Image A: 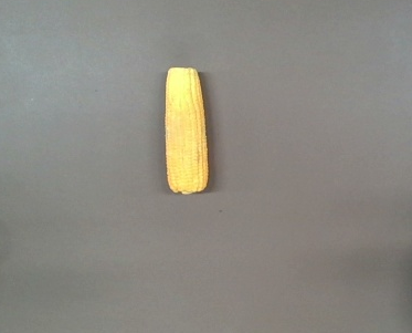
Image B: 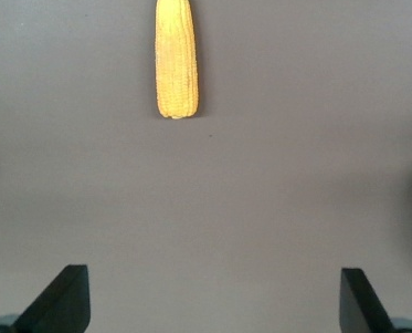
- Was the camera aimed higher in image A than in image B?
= yes
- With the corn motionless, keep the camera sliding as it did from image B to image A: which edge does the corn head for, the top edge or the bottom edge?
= the bottom edge
